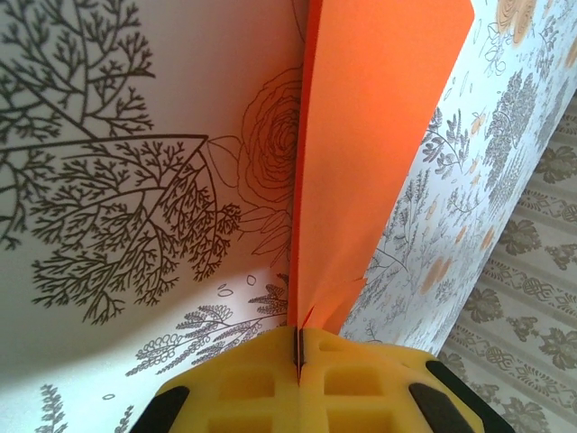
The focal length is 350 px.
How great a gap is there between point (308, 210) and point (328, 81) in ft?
0.128

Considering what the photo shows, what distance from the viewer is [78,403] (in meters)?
0.083

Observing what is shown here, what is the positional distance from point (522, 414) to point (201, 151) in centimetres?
73.4

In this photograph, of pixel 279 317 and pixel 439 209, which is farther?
pixel 439 209

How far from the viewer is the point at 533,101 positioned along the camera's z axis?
13.28 inches

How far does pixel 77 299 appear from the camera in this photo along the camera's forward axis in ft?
0.237

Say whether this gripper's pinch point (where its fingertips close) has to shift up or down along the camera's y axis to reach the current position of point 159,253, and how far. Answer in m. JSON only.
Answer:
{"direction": "up", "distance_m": 0.026}

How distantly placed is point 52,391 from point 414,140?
151 mm

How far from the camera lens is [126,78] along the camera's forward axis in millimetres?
62

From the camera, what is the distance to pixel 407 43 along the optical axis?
0.394 ft

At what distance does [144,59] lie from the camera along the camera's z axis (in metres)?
0.063

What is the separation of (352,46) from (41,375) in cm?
11.1

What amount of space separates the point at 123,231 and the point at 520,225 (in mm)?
706

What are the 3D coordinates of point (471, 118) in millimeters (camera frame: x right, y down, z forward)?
(111, -61, 215)

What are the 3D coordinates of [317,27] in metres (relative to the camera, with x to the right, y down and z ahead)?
(0.007, -0.048, 0.088)

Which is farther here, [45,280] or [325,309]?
[325,309]

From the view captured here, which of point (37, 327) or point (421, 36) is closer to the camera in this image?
point (37, 327)

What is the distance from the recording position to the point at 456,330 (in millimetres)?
657

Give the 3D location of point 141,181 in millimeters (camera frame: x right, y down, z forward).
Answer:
(-31, -7, 72)

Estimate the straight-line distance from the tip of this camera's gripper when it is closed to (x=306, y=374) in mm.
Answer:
27

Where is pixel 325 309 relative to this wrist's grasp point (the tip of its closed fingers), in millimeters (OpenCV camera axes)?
(12, 4, 50)

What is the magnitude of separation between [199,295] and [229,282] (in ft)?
0.035

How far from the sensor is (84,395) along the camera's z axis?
83 millimetres

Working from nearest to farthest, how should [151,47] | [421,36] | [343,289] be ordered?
1. [151,47]
2. [421,36]
3. [343,289]

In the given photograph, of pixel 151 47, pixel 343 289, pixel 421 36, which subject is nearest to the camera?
pixel 151 47

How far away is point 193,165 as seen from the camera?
8.0 cm

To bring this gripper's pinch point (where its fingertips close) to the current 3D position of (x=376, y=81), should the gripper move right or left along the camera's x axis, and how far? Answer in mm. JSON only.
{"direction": "right", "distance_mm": 26}
